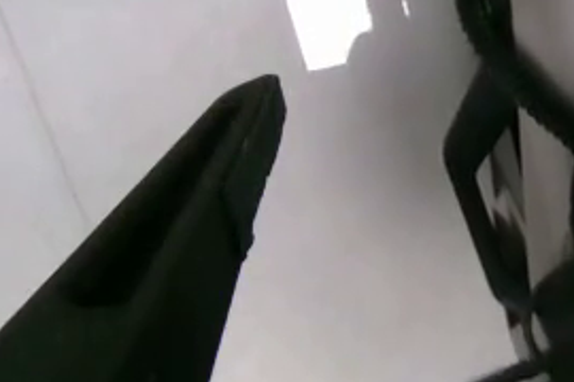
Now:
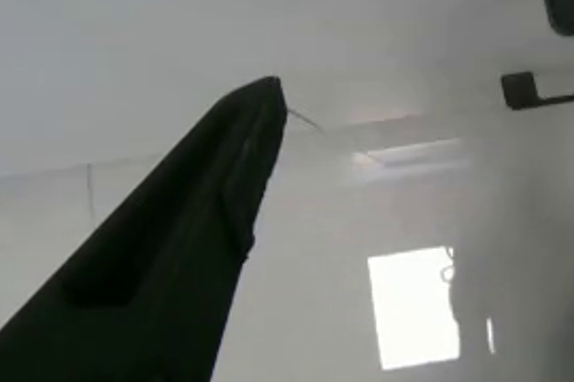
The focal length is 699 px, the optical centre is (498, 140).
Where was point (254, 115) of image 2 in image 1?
on the gripper
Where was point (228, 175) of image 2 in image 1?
on the gripper
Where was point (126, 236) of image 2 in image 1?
on the gripper
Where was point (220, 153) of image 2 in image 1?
on the gripper
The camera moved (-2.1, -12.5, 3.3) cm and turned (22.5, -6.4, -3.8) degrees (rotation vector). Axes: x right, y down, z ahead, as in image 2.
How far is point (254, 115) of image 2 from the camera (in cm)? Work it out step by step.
Match in image 1: it moves with the camera, so can't triangulate
Estimated depth ≈ 11.6 cm
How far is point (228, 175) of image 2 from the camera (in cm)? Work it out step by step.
Match in image 1: it moves with the camera, so can't triangulate
Estimated depth ≈ 10.4 cm
